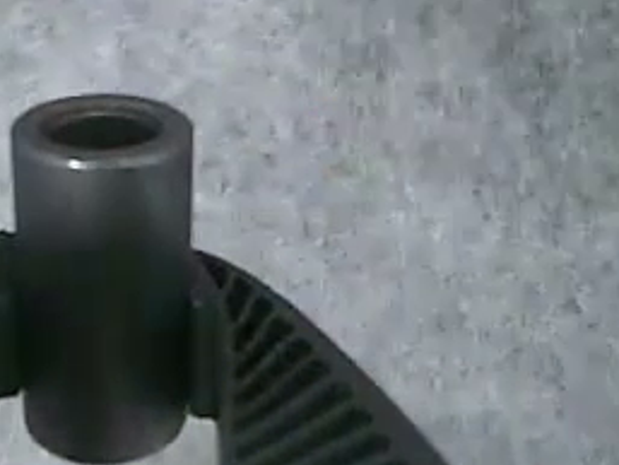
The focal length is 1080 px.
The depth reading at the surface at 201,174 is 23.4 cm.
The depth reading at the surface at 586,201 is 24.0 cm.
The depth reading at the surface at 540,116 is 23.7 cm.
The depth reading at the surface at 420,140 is 23.6 cm.
